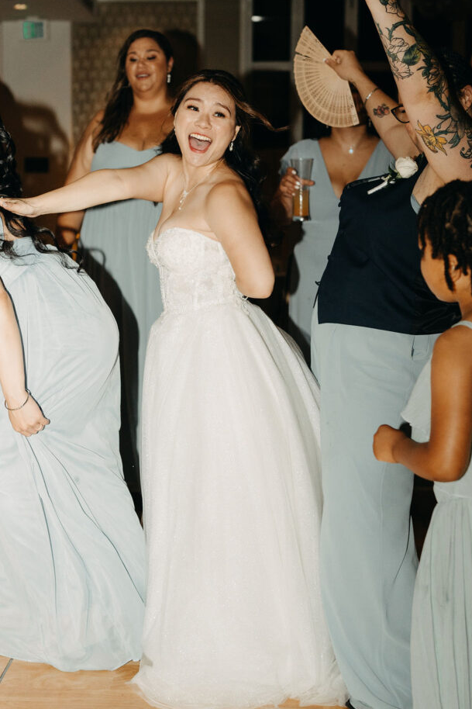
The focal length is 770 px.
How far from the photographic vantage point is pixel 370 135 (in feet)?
10.6

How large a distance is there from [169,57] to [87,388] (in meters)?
1.87

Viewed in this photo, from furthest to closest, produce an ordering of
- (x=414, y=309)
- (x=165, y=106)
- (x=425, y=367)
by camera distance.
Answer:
(x=165, y=106)
(x=414, y=309)
(x=425, y=367)

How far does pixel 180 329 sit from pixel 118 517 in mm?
597

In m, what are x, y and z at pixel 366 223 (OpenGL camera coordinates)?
(0.31, 0.32, -1.87)

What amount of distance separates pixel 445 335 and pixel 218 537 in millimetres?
904

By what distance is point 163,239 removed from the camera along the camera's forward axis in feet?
7.10

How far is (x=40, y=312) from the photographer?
2.17 metres

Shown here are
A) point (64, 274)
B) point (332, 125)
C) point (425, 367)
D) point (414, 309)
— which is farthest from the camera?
point (332, 125)

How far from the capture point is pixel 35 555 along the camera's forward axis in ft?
7.06

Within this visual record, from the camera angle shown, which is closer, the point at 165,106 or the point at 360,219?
the point at 360,219

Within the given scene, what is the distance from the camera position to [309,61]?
261cm

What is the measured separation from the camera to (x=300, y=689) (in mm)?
1981

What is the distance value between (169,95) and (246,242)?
1.72m

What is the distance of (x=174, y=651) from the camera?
1987 mm

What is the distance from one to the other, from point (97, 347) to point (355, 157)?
1542mm

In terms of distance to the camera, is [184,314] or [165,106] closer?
[184,314]

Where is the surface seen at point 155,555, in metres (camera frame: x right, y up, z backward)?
(-0.22, -0.54, -2.06)

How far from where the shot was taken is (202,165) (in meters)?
2.28

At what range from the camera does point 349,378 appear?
1.93 metres

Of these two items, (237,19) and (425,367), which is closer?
(425,367)

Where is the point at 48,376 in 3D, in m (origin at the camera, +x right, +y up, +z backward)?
(-0.53, -0.06, -2.17)

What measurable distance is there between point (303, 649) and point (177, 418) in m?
0.68
